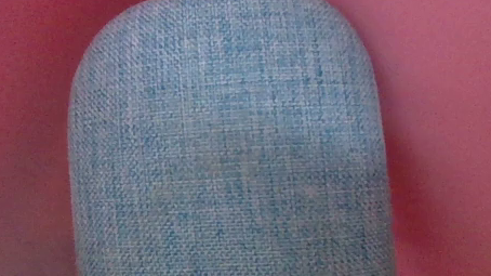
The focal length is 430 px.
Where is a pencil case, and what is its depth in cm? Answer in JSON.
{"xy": [231, 207], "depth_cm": 6.6}
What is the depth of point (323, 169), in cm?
6.7
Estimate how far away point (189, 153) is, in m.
0.066
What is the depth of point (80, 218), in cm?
7.3
